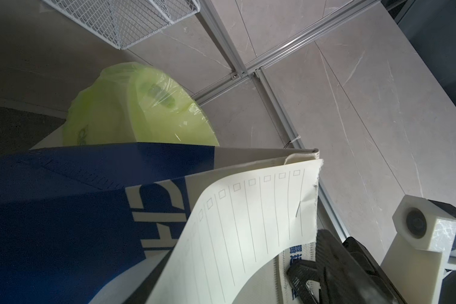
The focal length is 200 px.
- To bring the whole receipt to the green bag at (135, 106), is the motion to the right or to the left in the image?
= left
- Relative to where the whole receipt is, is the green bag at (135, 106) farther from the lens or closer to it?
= farther
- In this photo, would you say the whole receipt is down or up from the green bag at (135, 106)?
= down
